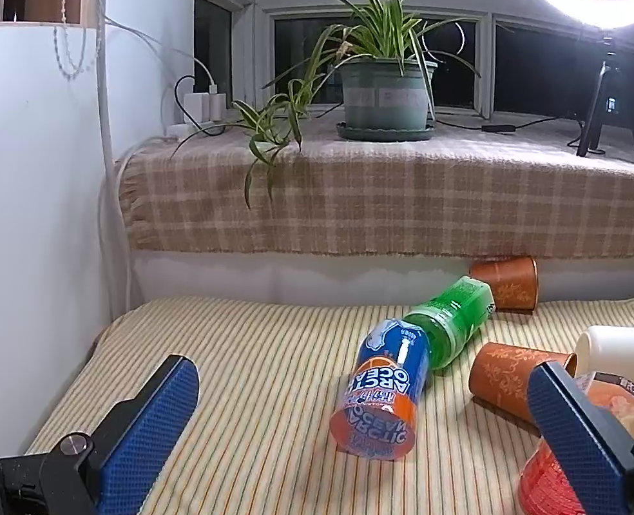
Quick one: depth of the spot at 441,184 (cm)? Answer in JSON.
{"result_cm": 45.6}
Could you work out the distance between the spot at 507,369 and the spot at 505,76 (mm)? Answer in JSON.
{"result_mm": 1085}
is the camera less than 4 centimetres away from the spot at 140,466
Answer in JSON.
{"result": false}
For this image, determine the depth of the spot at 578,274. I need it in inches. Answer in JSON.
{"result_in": 18.6}
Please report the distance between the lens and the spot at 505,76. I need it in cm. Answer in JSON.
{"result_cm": 104.6}
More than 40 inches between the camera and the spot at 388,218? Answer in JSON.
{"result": false}
